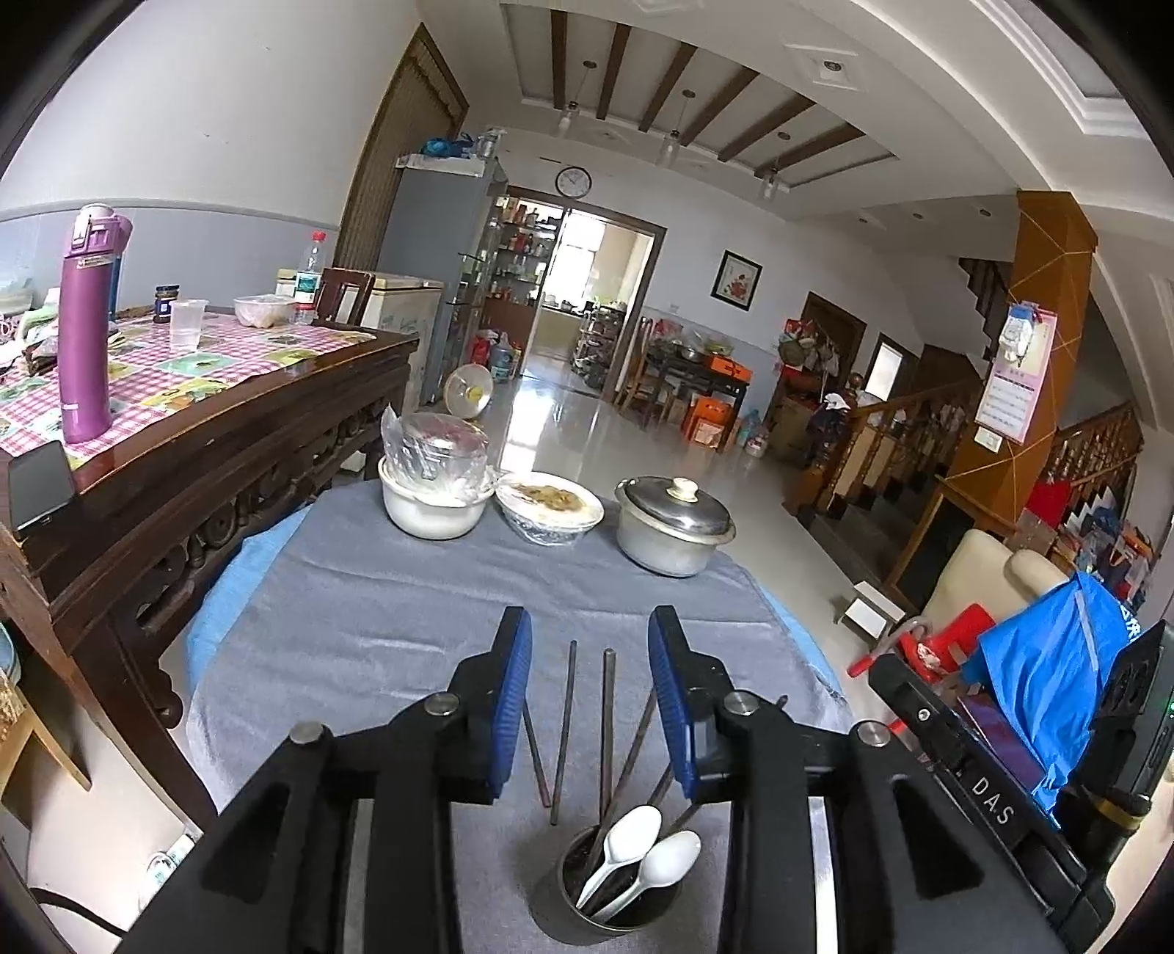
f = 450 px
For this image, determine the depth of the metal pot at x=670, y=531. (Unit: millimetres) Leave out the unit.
693
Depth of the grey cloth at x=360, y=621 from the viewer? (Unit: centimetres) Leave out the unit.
45.5
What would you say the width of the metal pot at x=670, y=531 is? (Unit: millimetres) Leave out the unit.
198
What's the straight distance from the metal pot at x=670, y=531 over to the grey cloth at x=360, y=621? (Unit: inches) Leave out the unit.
18.2
